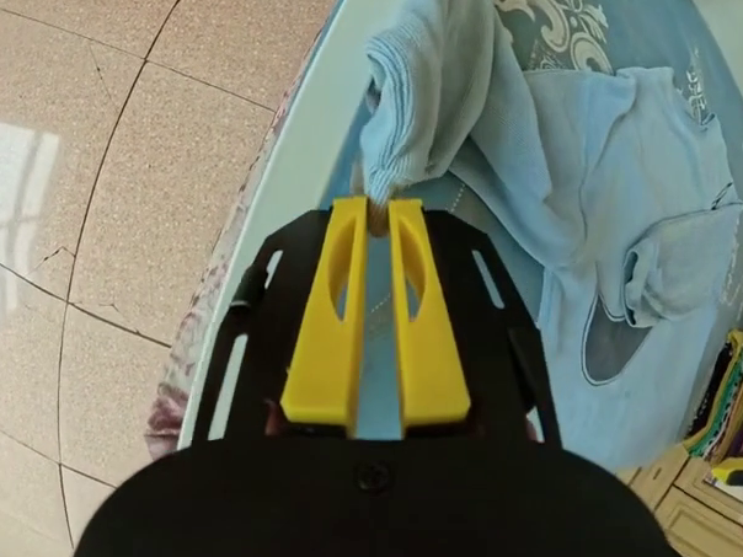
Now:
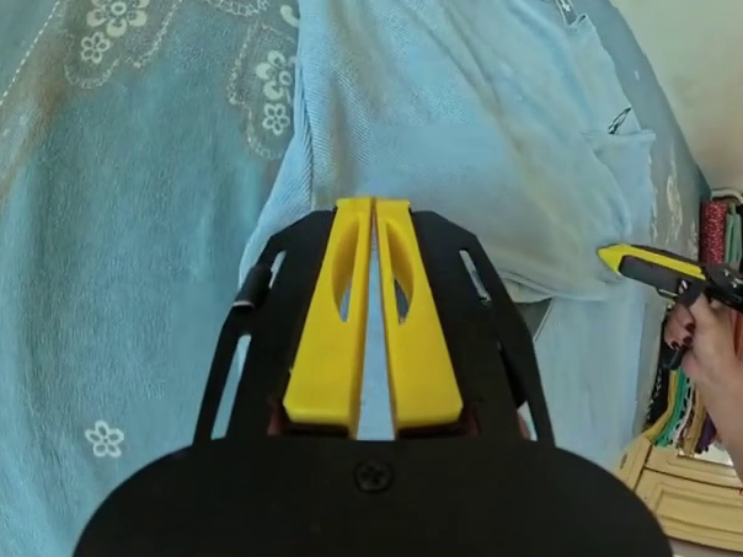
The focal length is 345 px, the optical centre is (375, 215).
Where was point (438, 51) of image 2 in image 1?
[634, 177]
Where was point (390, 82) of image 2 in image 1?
[611, 201]
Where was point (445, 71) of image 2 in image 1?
[635, 190]
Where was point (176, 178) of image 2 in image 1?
[525, 258]
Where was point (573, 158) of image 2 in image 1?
[685, 232]
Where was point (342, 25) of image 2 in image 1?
[597, 168]
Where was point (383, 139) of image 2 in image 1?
[603, 235]
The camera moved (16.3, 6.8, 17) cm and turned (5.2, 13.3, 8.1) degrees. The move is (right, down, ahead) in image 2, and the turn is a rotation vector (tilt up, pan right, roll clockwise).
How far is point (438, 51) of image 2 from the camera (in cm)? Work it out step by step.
Same point in image 1: (634, 177)
Lens distortion: too large to triangulate
Depth by eye ≈ 22.4 cm
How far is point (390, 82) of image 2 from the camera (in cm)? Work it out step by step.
Same point in image 1: (611, 201)
Lens distortion: too large to triangulate
Depth by eye ≈ 20.4 cm
